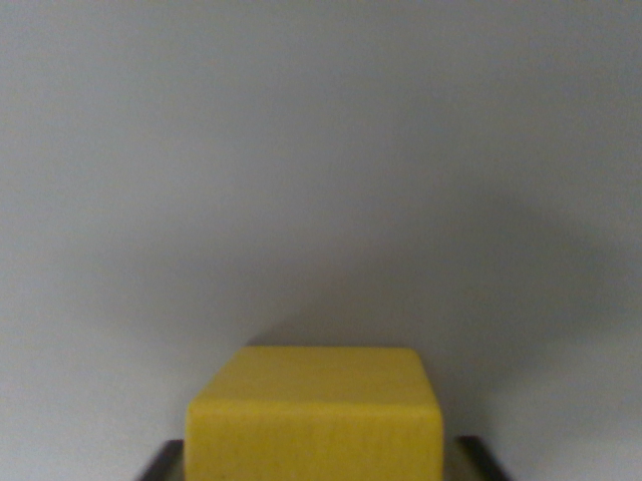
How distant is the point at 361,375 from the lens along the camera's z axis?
12.5cm

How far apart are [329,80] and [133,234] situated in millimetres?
60

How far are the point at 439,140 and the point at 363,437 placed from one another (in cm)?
7.2

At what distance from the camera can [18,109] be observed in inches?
5.82

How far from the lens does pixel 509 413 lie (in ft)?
0.49

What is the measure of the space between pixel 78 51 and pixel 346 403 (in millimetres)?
104

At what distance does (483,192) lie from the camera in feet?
0.47

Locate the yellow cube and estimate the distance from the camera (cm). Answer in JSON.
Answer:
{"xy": [315, 416], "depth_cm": 10.4}

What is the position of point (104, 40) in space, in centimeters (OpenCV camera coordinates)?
(-5.2, -4.9, 14.5)

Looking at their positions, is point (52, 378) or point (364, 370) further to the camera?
point (52, 378)

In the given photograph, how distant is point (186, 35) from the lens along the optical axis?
0.474 ft

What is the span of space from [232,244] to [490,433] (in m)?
0.08

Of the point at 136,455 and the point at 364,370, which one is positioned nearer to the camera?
the point at 364,370

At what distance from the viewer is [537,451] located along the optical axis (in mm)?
149

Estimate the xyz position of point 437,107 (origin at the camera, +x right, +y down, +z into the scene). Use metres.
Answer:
(0.026, -0.033, 0.143)

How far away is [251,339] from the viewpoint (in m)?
0.15

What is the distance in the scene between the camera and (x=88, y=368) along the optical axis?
15.2 centimetres
